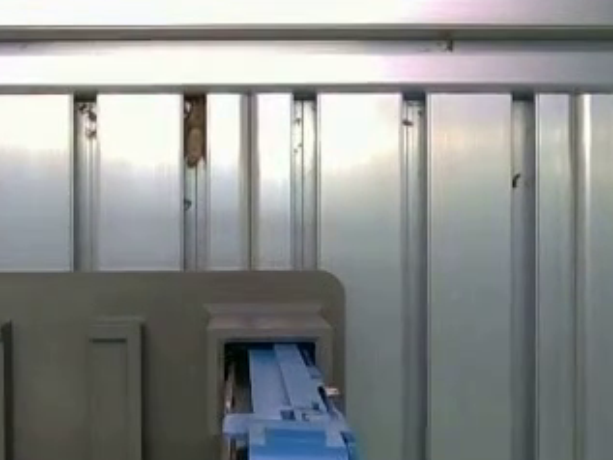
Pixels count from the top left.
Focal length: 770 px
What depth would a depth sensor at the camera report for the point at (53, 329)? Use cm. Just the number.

26.4

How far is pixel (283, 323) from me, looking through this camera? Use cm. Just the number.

24.0

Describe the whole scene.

A silvery metal surface with long grooves fills most of the view, and there are dark and brown marks or bits in some of the grooves. At the lower left is a flat grey-brown part with a rounded corner and raised shapes on it. A blue piece sticks out of an opening in that part.

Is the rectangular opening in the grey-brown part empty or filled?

It is at least partly filled, with a blue piece sticking out of it.

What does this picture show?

It shows a grooved, shiny metal surface with a grey-brown part in front of it and a blue piece coming out of an opening in that part.

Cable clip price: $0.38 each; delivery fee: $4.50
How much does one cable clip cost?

One cable clip costs $0.38.

